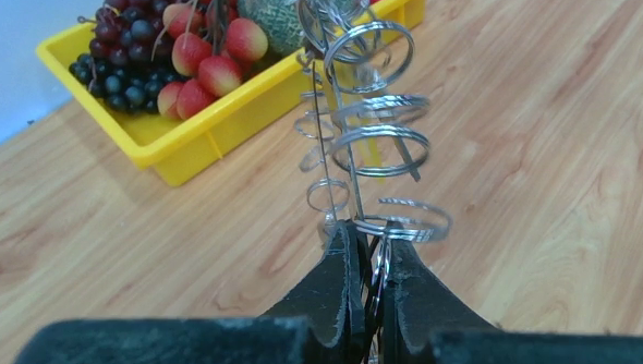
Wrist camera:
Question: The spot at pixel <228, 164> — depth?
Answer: Roughly 0.456 metres

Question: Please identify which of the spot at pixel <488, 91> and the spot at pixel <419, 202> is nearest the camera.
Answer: The spot at pixel <419, 202>

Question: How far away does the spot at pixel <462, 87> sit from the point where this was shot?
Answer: Roughly 0.468 metres

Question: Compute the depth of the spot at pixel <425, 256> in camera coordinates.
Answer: Roughly 0.356 metres

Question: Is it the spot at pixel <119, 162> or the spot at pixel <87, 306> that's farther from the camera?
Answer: The spot at pixel <119, 162>

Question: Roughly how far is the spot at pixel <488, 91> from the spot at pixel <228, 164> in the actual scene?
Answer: Roughly 0.266 metres

